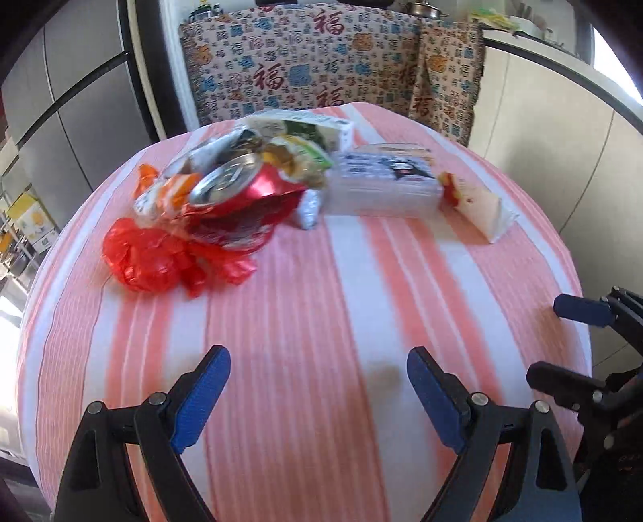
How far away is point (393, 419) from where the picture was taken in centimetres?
10.3

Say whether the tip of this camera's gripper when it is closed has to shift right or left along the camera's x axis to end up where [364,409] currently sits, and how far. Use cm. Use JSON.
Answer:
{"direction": "right", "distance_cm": 2.4}

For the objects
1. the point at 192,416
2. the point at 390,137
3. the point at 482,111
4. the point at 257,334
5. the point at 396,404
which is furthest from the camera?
the point at 482,111

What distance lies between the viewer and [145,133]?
0.669 metres

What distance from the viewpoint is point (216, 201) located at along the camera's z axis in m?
0.128

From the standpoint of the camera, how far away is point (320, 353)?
126 millimetres

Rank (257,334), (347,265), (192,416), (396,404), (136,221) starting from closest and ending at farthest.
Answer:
(192,416) → (396,404) → (257,334) → (347,265) → (136,221)

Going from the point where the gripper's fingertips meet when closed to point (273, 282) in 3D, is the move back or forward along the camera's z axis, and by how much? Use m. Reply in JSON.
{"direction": "forward", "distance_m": 0.023}

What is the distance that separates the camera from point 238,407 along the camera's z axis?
0.355 ft

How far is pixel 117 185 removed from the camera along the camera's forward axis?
260 mm

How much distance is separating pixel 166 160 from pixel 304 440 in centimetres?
38.0

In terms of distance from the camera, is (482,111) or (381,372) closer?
(381,372)

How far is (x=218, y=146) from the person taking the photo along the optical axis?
0.191 metres

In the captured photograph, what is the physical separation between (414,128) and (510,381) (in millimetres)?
356

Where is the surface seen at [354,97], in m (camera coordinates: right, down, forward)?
(0.160, -0.755, 0.831)

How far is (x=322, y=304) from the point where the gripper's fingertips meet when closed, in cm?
2.3

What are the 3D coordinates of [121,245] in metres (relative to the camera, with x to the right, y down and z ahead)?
(-0.136, -0.022, 0.132)

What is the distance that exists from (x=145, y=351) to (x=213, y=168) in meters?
0.158

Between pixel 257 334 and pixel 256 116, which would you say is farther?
pixel 256 116

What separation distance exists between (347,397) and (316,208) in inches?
5.25

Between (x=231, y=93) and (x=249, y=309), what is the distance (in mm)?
966

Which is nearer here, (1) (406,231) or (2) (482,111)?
(1) (406,231)

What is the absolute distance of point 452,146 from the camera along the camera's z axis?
276 millimetres

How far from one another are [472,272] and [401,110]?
1118 mm

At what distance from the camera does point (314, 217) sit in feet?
0.597

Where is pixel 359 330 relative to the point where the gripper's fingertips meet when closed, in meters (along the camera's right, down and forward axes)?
(0.024, -0.005, 0.003)

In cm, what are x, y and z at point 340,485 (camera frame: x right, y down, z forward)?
(1.1, 9.8, 8.4)
